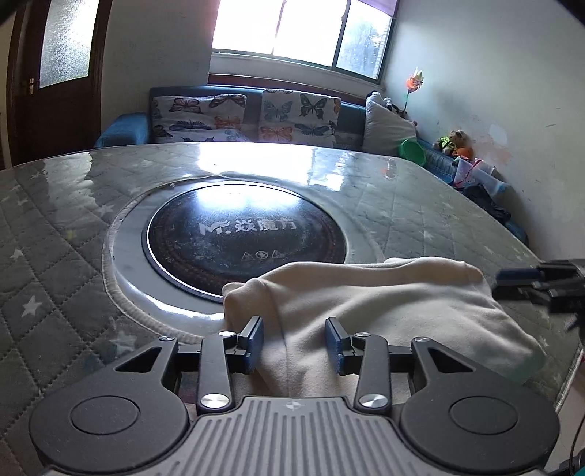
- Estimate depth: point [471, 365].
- 7cm
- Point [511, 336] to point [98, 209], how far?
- 47cm
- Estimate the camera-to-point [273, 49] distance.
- 211cm
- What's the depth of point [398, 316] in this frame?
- 19cm
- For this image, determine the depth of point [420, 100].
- 228cm
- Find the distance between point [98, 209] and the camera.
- 28cm
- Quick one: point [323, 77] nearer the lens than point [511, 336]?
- no
